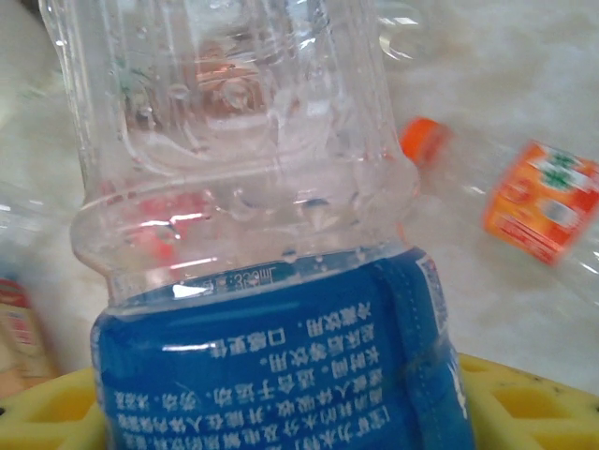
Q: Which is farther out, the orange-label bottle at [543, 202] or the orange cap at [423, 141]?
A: The orange cap, I'd say.
